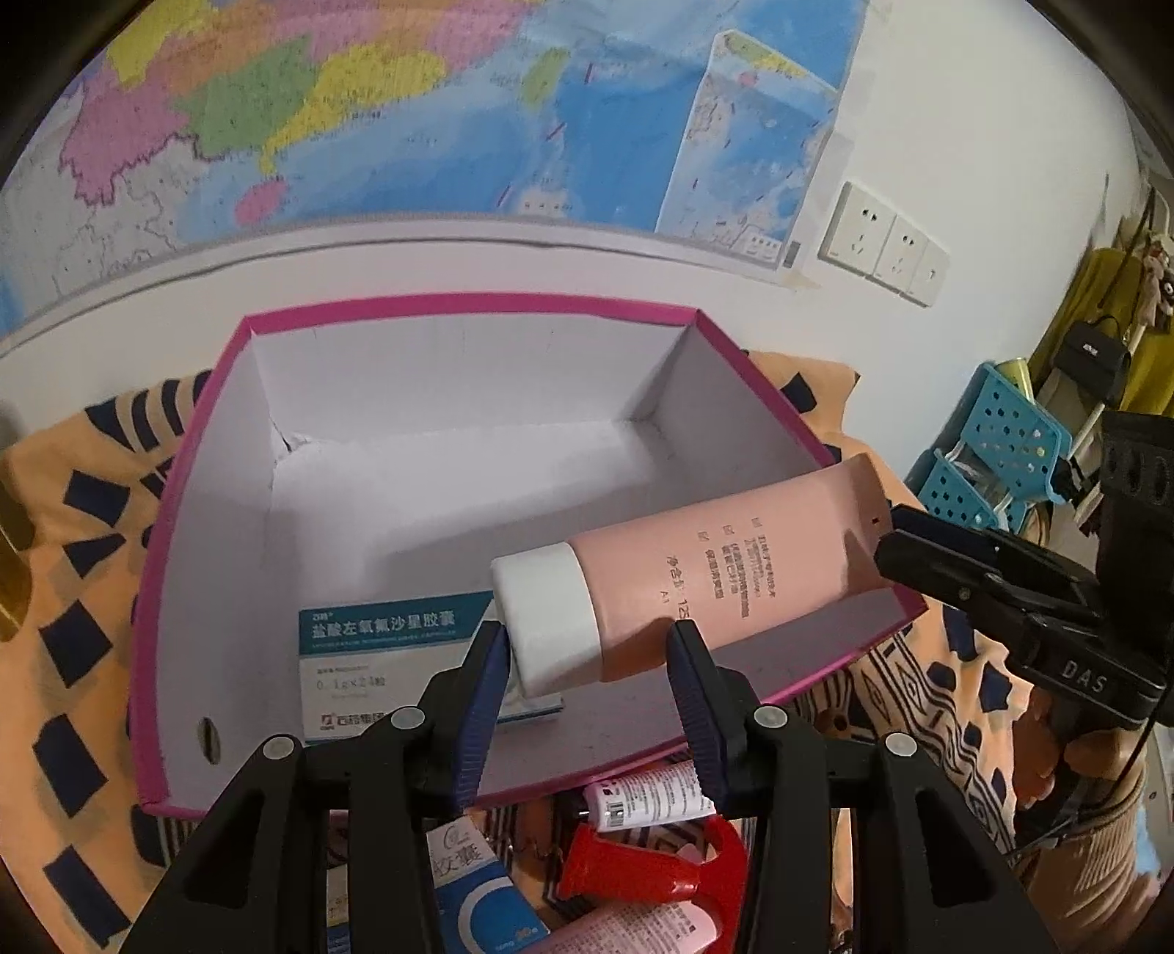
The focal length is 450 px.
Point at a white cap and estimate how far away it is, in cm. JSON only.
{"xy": [547, 624], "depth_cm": 11.4}
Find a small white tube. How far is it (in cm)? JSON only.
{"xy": [654, 797], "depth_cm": 16.7}
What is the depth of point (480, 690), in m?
0.087
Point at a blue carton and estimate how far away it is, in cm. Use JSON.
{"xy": [478, 889], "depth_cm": 12.2}
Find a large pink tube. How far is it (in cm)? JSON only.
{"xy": [705, 580], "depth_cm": 12.7}
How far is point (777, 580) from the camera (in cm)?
13.4
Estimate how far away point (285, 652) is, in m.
0.181
